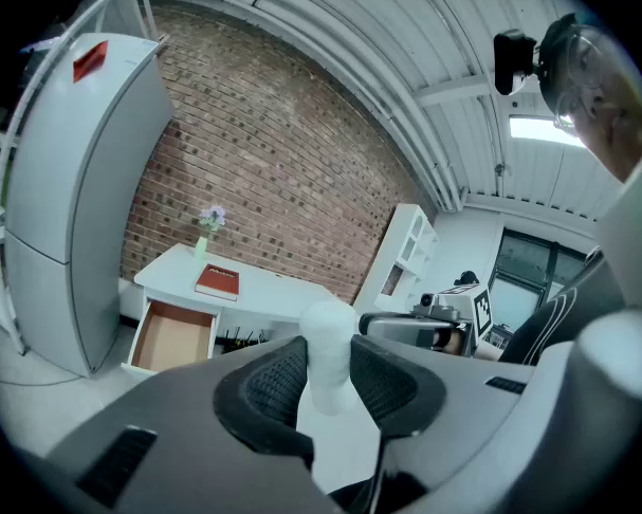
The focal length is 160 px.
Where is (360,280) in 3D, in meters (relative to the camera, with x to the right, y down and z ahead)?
(0.494, 0.301, 1.968)

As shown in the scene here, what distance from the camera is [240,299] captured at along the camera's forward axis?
66.6 cm

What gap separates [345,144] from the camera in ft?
4.409

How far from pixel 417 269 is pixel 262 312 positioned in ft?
7.138

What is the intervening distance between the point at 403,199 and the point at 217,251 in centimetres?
226.5

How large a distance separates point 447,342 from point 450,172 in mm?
2474

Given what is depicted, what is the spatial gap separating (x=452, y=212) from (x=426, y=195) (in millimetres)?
702

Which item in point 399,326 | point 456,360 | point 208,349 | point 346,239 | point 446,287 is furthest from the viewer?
point 446,287

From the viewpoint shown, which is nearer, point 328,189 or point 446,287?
point 328,189

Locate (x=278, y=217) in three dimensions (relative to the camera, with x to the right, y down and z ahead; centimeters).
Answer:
(-34.0, -31.9, 124.7)

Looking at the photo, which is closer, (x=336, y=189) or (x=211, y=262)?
(x=211, y=262)

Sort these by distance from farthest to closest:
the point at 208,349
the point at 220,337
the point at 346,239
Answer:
the point at 346,239, the point at 220,337, the point at 208,349

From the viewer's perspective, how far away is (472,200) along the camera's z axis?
219.8 centimetres

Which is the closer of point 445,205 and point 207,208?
point 207,208

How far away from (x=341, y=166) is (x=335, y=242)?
0.747 meters

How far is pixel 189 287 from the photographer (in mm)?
545

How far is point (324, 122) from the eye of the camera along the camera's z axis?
1178mm

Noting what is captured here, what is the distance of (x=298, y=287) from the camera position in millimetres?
1250

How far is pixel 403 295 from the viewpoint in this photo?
2.195 metres

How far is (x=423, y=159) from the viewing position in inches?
69.32

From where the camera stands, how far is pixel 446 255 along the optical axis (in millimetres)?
2316

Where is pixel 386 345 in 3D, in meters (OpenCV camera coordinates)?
(0.040, 0.055, 0.087)

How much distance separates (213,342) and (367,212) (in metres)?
1.754
